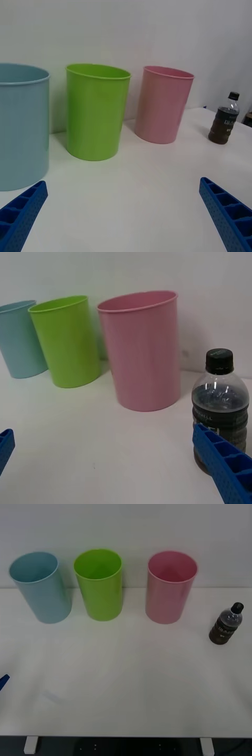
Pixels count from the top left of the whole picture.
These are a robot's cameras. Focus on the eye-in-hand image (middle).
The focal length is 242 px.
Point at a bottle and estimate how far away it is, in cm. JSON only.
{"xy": [220, 403], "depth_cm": 29.0}
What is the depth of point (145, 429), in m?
0.458
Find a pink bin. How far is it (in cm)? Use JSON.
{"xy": [141, 352], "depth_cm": 44.6}
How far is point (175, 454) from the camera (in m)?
0.390
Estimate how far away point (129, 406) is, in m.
0.517
